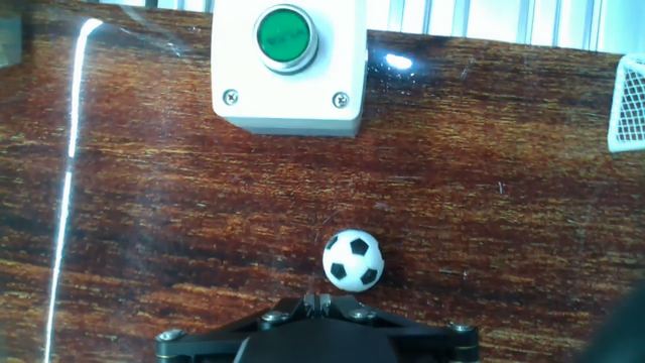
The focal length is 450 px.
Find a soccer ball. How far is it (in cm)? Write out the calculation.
Position in the image: (353, 258)
Edges: (342, 231), (362, 290)
Apparent size = sqrt((362 - 342)^2 + (290 - 231)^2) = 62 px
Physical size ≈ 3.5 cm
Distance = focal length * physical size / apparent size = 450 * 3.5 / 62 = 25.4 cm
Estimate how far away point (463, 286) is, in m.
0.281
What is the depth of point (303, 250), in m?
0.289
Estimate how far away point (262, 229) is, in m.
0.290
